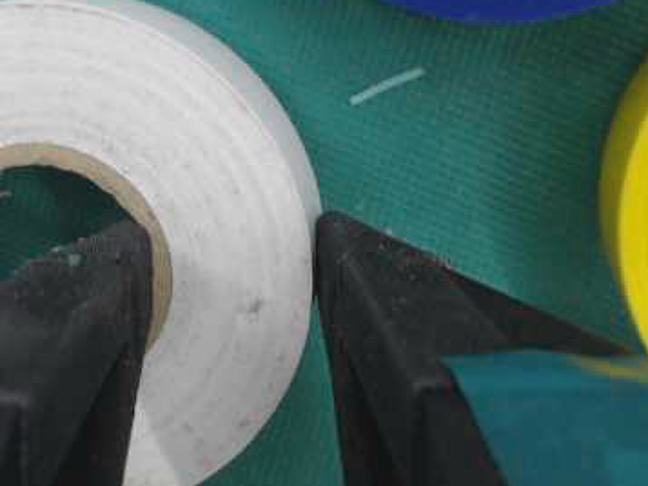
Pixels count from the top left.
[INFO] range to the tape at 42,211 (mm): 183
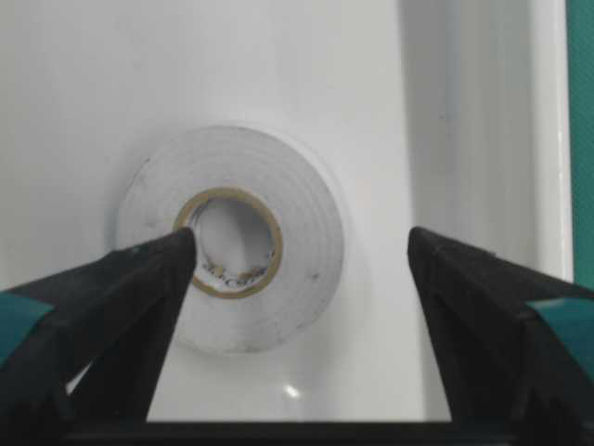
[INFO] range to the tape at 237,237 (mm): 207
